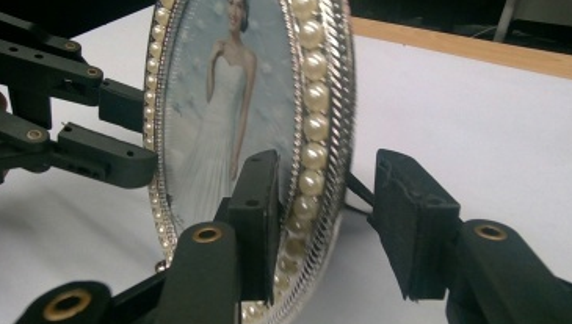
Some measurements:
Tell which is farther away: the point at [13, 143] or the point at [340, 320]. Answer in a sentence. Of the pair the point at [13, 143] and the point at [340, 320], the one farther out is the point at [340, 320].
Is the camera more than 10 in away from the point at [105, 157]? No
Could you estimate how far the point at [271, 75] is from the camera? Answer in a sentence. The camera is separated from the point at [271, 75] by 4.0 in.
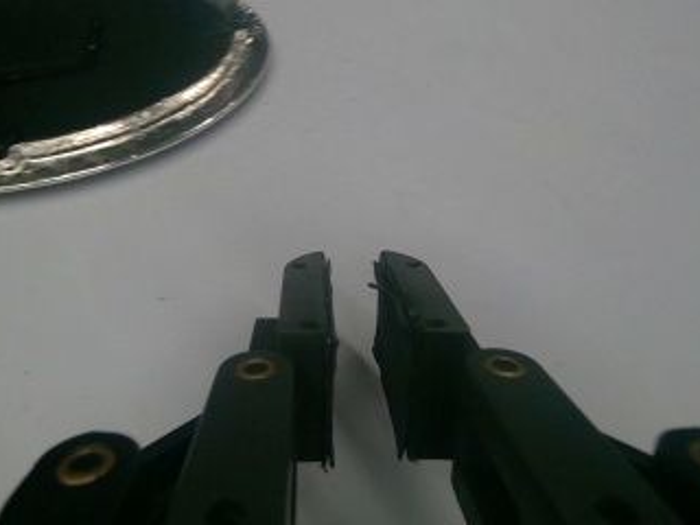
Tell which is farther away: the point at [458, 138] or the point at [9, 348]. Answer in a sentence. Of the pair the point at [458, 138] and the point at [9, 348], the one farther out is the point at [458, 138].
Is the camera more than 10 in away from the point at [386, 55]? No
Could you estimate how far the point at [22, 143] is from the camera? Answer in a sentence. The camera is separated from the point at [22, 143] by 5.7 in.
